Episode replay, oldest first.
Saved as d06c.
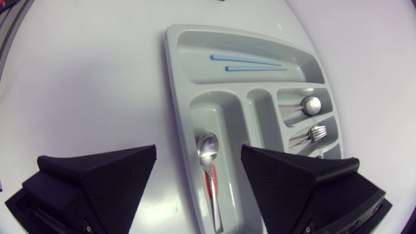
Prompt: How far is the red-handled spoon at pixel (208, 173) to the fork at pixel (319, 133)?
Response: 0.28 metres

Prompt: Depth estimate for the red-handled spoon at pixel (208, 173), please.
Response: 0.17 metres

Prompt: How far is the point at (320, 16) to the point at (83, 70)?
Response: 0.78 metres

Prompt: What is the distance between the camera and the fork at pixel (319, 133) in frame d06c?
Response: 0.29 metres

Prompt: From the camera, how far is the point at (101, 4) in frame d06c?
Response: 0.15 metres

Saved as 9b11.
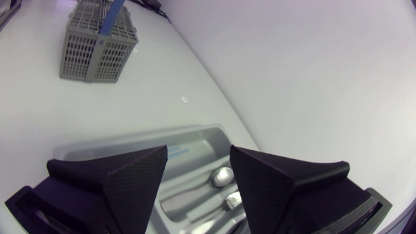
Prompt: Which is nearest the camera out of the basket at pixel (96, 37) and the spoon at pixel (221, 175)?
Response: the basket

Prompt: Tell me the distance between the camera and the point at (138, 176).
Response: 0.07 metres

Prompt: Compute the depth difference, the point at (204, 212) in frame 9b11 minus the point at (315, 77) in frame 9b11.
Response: -0.21 metres

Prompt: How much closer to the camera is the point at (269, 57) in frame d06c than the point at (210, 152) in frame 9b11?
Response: 0.12 metres

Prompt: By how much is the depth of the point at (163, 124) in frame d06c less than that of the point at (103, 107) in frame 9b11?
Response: 0.09 metres

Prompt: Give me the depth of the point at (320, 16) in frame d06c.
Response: 0.43 metres

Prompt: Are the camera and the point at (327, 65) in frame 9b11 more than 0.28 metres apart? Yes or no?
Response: yes

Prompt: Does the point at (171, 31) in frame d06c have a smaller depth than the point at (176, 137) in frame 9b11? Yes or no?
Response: yes

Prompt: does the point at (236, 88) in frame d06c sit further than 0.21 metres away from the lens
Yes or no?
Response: no

